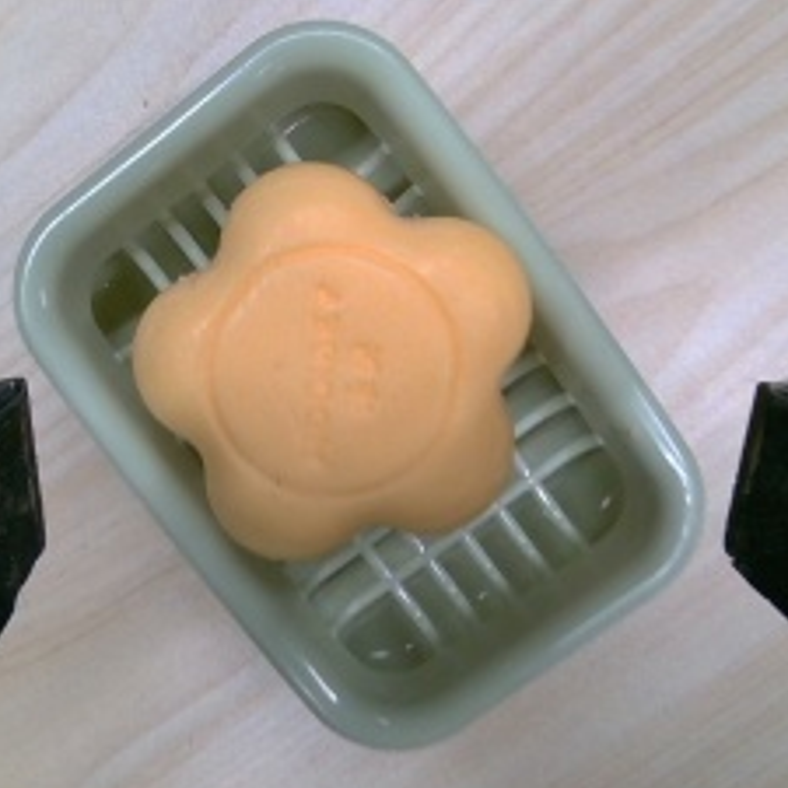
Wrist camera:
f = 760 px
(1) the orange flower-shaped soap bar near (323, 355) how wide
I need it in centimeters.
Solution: Approx. 6.0cm.
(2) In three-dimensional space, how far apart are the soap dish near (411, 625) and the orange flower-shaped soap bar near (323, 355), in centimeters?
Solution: Approx. 6.9cm.
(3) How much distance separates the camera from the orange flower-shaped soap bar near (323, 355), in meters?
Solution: Approx. 0.114m.
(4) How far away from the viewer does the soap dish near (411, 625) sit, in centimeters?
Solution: Approx. 15.6cm.
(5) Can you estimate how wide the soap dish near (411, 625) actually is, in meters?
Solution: Approx. 0.084m.
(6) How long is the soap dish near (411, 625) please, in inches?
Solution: Approx. 4.7in.
